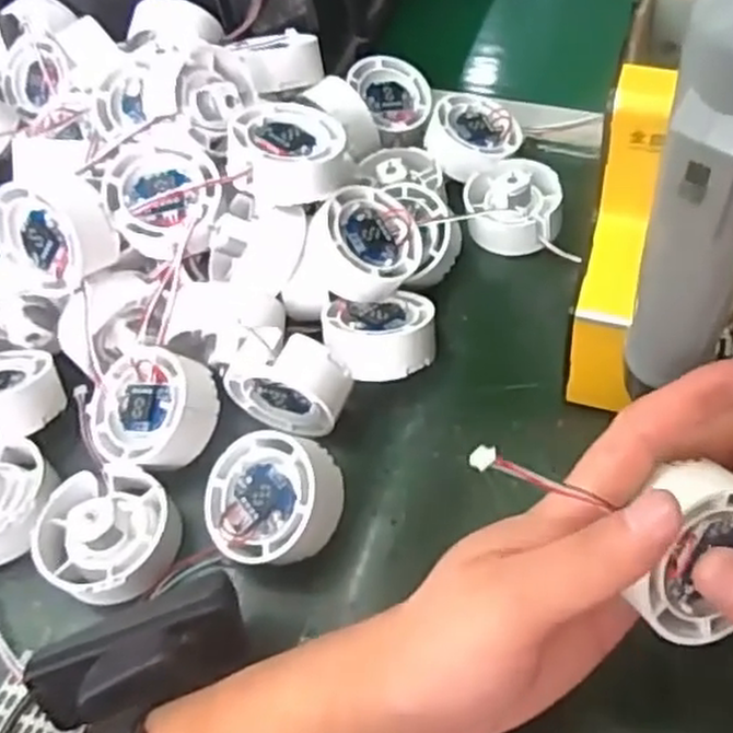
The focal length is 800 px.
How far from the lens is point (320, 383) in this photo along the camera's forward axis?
36.4 cm

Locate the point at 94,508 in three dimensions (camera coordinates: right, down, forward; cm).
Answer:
(-10.9, 5.7, 36.0)

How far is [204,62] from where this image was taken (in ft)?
1.346

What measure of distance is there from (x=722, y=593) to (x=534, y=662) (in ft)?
0.204

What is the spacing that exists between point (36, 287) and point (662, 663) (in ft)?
1.097

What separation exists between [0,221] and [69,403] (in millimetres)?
93

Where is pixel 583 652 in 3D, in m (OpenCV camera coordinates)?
(0.078, 0.099, 0.276)

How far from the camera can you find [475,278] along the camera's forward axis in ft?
1.423

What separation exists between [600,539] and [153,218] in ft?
0.909

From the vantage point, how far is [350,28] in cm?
54.4

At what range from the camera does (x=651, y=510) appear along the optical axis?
0.687 feet

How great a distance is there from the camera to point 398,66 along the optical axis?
49.6cm

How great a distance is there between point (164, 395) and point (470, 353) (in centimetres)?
14.5

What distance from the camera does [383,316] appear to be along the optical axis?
0.394m

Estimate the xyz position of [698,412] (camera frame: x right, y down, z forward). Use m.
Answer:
(0.104, 0.014, 0.236)

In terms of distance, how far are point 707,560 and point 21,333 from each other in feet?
1.120

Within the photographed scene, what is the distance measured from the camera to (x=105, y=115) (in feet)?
1.420

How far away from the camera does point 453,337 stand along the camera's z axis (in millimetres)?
408
